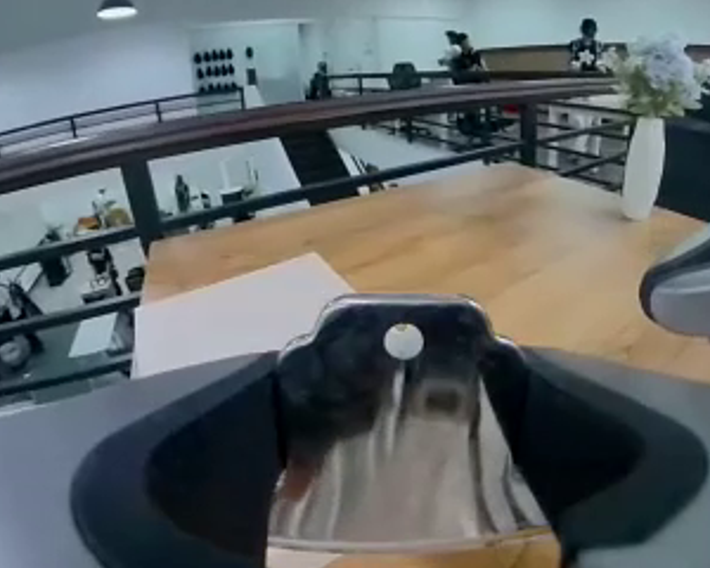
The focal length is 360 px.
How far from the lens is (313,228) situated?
70.1cm

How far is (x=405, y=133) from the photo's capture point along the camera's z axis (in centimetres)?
450.5

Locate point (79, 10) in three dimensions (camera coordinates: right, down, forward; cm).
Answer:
(-423.3, -359.0, 355.9)

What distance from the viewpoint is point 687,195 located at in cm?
67.8

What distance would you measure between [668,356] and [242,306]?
487mm

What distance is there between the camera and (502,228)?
631mm

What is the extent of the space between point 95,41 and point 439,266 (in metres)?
6.41

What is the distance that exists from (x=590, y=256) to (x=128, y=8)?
563.1cm

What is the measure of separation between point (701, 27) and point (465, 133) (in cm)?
363.2

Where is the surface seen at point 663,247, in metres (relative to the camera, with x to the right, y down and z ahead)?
(0.534, -0.031, 0.498)

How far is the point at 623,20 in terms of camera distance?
3.27 meters

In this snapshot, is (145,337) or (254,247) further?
(254,247)

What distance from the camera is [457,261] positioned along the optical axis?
1.828 ft

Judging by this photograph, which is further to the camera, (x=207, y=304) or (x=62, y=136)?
(x=62, y=136)

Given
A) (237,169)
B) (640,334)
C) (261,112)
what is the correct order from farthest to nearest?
(237,169), (261,112), (640,334)

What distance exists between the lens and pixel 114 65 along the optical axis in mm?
4436

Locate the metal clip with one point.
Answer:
(396, 453)

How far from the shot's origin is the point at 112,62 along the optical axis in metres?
4.38
